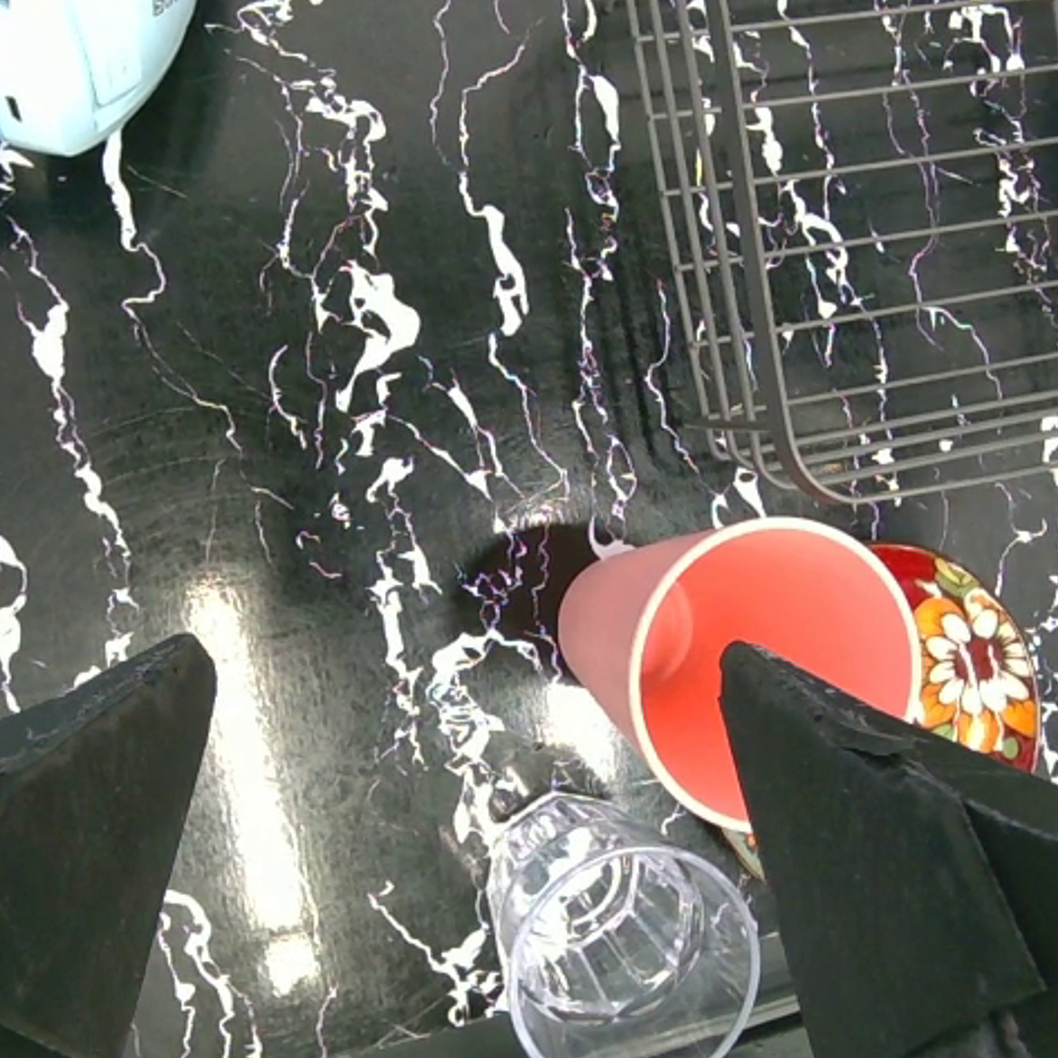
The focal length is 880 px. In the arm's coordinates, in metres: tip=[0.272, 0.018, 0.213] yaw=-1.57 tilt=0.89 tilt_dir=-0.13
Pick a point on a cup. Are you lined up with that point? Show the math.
Cup: pixel (648, 619)
Where the gripper would land if lowered straight down: (391, 598)
Offset right in the image ≈ 0.060 m
Offset up in the image ≈ 0.001 m
Image right, in the arm's axes = (cos(yaw), sin(yaw)) = (cos(-1.57), sin(-1.57)) = (0.001, -1.000)
Image up, in the arm's axes = (-sin(yaw), cos(yaw)) = (1.000, 0.001)
Move = offset right × image right + offset up × image up = 0.060 × (0.001, -1.000) + 0.001 × (1.000, 0.001) = (0.001, -0.060) m
Target = tip + move = (0.272, 0.018) + (0.001, -0.060) = (0.273, -0.042) m
Length of the move = √(0.001² + (-0.060)²) = 0.060 m
Lined up (within 0.02 m)? 0.060 ≥ 0.02, so no
